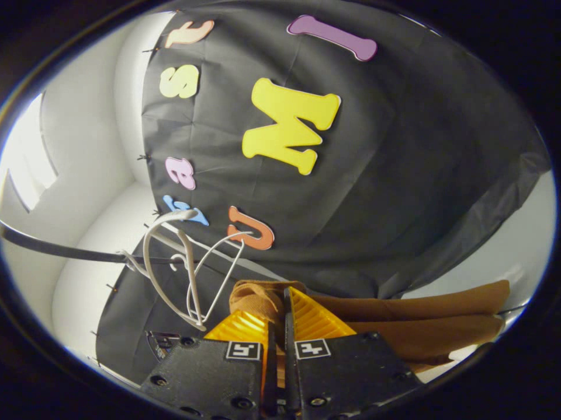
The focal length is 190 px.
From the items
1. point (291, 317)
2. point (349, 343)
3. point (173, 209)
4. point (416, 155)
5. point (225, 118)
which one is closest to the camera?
point (349, 343)

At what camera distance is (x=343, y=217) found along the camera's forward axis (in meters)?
0.746

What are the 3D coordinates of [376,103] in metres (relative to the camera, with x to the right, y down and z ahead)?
(0.297, -0.373, 0.432)

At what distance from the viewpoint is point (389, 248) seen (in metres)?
0.768

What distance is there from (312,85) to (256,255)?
0.973 metres

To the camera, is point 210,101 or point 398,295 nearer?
point 210,101

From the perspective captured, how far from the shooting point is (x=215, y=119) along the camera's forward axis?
24.87 inches

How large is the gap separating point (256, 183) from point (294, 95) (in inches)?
16.68

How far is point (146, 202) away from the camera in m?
1.705

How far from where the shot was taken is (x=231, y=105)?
1.897 feet

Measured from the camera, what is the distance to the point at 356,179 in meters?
0.631

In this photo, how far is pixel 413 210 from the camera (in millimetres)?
626

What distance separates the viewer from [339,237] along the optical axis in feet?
2.656

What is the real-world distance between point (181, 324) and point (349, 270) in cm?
122.4

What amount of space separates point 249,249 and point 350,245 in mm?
550

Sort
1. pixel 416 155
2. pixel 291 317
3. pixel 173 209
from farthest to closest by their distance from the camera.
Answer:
pixel 173 209
pixel 416 155
pixel 291 317

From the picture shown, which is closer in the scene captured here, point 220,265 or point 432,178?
point 432,178

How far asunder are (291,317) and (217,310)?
1432mm

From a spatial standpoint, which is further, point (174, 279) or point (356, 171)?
point (174, 279)

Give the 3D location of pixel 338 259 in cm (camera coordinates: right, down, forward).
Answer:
(29.7, 28.6, 89.3)

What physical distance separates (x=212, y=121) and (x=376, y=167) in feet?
2.138

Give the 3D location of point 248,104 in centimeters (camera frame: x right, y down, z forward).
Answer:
(-11.2, -42.7, 55.9)

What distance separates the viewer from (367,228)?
740 mm
